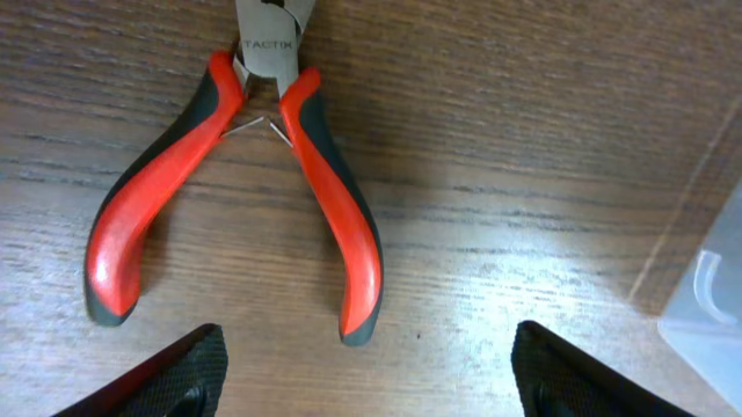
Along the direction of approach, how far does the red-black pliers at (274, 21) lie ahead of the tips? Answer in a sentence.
In the pointing direction, the distance still to close between the jaws and the red-black pliers at (274, 21) is 2.3 centimeters.
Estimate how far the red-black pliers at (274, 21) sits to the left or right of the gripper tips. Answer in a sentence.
Measured left/right from the fingertips, the red-black pliers at (274, 21) sits 2.1 centimeters to the left.
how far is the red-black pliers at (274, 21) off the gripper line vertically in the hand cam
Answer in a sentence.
On the wrist cam picture, the red-black pliers at (274, 21) is away from where the fingers aim, vertically, by 7.3 centimeters up.
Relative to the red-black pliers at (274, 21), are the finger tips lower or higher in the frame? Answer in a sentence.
In the frame, the finger tips appear lower than the red-black pliers at (274, 21).
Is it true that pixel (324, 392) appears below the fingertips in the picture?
Yes.
